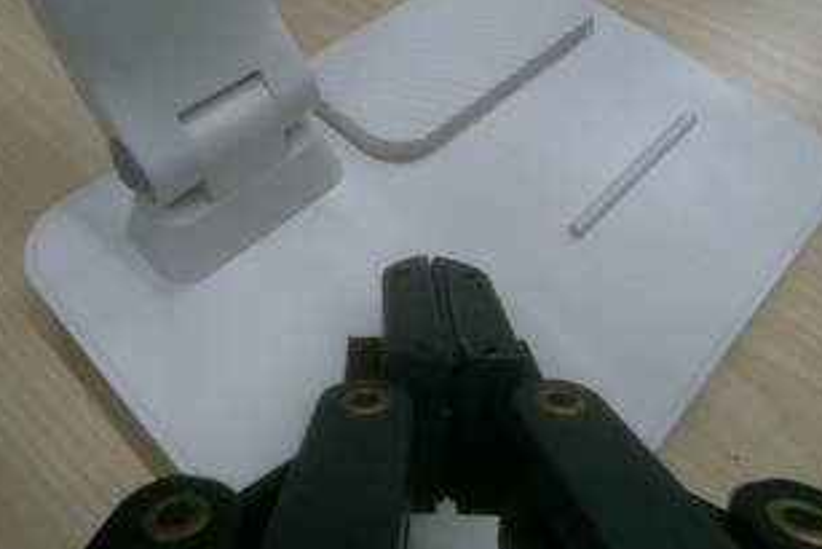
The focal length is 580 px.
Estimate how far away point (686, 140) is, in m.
0.148
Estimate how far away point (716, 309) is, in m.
0.124
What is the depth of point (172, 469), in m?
0.114
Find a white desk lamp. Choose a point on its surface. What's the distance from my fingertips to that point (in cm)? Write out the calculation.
Where the fingertips would meet: at (422, 304), depth ≈ 11.2 cm
White desk lamp: at (595, 172), depth ≈ 14.1 cm
Forward = object depth − fingertip depth = 14.1 − 11.2 = 2.9 cm
Right of the fingertips ≈ 4.4 cm
Down from the fingertips ≈ -3.0 cm
Distance = √(forward² + right² + down²) = √(2.9² + 4.4² + (-3.0)²) = 6.1 cm
